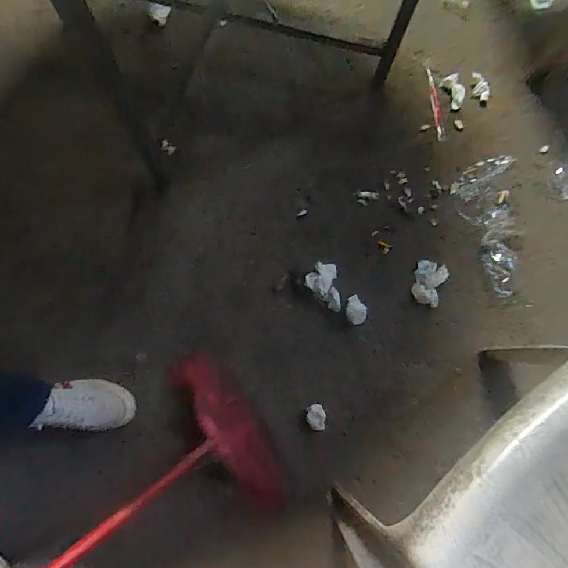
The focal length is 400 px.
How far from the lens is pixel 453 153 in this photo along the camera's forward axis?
105.9 cm

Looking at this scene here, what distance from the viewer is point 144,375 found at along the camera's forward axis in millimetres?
942

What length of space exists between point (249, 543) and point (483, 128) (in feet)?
3.88

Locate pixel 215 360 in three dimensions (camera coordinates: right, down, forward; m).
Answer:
(-0.165, 0.185, 0.967)

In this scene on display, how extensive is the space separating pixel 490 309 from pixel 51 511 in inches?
43.83

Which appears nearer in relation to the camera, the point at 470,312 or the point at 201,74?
the point at 470,312

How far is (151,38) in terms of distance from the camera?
43.56 inches

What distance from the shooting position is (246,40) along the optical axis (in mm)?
1054

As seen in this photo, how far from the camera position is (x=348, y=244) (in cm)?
100.4

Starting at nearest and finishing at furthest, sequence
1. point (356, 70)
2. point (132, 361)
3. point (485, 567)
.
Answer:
point (485, 567) < point (132, 361) < point (356, 70)

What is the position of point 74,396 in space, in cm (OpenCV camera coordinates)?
(-44.6, 23.9, 84.7)

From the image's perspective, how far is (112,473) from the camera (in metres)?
0.94

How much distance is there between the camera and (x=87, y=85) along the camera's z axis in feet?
3.54

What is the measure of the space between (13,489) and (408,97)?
1340mm

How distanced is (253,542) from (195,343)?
1.500ft

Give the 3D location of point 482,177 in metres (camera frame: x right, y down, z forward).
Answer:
(0.519, -0.279, 1.044)

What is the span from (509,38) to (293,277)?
917 mm

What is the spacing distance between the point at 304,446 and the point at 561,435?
555 mm

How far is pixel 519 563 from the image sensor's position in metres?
0.50

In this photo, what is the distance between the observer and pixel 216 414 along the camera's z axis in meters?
0.94

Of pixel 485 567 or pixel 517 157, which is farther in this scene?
pixel 517 157

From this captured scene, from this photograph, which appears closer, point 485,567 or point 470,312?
point 485,567

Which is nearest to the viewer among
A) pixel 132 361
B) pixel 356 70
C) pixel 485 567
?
pixel 485 567
